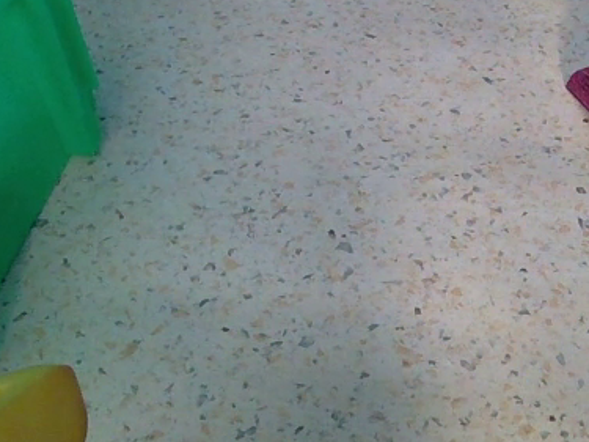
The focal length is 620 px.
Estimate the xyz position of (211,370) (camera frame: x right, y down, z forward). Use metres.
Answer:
(-0.023, 0.041, 0.180)

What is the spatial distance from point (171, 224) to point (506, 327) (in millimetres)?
113

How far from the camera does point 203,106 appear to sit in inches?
9.76

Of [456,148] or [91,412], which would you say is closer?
[91,412]

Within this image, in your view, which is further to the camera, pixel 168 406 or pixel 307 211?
pixel 307 211

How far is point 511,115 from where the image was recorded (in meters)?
0.239

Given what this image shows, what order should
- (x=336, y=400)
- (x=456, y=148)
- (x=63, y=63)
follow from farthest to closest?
(x=456, y=148)
(x=63, y=63)
(x=336, y=400)

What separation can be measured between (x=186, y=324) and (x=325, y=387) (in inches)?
1.79

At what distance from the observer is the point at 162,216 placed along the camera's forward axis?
215mm

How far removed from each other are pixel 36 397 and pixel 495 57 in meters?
0.234

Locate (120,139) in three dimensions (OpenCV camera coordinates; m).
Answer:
(-0.064, -0.031, 0.238)

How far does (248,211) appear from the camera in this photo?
0.704 ft

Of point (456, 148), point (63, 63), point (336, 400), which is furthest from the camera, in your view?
point (456, 148)

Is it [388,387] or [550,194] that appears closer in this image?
[388,387]

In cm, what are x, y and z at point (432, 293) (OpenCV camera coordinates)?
(4.3, 2.3, 19.2)

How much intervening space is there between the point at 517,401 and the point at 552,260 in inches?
2.03

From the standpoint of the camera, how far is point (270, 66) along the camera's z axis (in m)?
0.262

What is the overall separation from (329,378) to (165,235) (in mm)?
73

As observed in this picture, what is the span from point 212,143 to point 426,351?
0.111 meters

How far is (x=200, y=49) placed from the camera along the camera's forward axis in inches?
10.65

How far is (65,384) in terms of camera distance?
96 mm

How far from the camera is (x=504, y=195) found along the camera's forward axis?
0.214 m

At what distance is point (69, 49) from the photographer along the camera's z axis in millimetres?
196
